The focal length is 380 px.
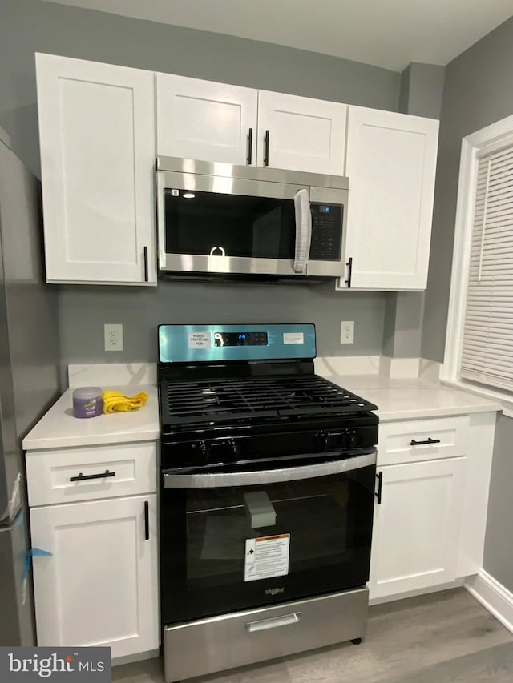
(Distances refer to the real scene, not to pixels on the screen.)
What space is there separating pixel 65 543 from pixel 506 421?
1.82 meters

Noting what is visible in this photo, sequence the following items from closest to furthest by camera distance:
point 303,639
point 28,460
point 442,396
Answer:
point 28,460, point 303,639, point 442,396

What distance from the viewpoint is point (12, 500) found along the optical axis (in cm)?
110

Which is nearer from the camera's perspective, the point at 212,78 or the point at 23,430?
the point at 23,430

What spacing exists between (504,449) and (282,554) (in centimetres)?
110

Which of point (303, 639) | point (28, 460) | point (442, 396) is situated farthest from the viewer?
point (442, 396)

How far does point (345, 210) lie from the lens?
165cm

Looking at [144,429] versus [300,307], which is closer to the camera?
[144,429]

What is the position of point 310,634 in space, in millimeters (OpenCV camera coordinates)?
(206, 1120, 1458)

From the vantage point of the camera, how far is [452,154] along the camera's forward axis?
1956 mm

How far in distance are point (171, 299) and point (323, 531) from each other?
1.21 meters

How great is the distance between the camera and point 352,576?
1500 millimetres

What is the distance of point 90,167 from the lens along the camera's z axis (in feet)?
4.67

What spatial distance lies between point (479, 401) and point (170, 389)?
1.38 meters

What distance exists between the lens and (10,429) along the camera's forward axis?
1103 mm

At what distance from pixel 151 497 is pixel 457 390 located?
1539mm

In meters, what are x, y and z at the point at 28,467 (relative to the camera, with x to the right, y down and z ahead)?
(-0.71, 0.39, 1.19)

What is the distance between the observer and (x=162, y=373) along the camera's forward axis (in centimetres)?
174

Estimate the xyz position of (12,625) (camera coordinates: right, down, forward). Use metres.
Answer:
(-0.71, 0.83, 1.12)

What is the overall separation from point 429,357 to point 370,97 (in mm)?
1423

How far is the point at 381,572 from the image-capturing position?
1.63 meters

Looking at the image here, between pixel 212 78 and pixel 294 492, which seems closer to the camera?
pixel 294 492

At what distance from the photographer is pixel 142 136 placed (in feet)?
4.75
